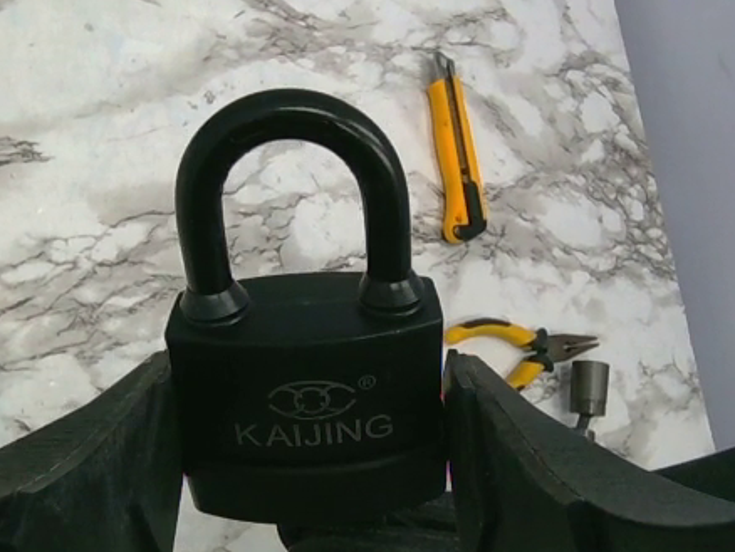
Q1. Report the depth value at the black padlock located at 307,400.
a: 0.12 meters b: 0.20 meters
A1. a: 0.12 meters

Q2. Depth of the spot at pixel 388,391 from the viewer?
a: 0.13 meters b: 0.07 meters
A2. a: 0.13 meters

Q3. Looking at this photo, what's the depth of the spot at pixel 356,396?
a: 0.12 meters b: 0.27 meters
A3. a: 0.12 meters

